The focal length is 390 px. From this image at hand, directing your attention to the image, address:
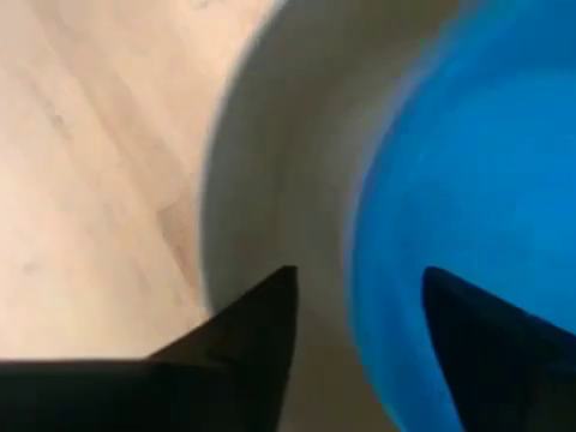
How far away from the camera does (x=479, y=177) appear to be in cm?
13.3

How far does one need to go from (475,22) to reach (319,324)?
11.5 cm

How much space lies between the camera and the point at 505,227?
0.438ft

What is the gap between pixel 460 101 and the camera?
12.7 centimetres

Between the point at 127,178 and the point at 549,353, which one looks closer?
the point at 549,353

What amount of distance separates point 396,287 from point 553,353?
0.077m

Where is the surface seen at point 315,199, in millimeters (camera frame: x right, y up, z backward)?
(10, 6, -135)

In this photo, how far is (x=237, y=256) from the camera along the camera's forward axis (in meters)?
0.137

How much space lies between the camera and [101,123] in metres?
0.140

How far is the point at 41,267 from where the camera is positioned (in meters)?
0.146

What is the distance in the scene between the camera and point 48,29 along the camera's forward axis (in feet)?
0.454

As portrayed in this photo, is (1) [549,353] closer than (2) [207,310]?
Yes

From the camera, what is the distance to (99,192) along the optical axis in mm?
142

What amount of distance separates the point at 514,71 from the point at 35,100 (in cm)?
16.4

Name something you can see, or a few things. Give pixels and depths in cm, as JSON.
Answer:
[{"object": "bright blue bowl", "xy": [516, 180], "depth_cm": 13.2}]

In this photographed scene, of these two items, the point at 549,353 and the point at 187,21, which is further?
the point at 187,21

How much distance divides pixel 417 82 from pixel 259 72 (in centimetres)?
5.3

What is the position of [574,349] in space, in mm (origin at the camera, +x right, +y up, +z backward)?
(45, -21, -57)
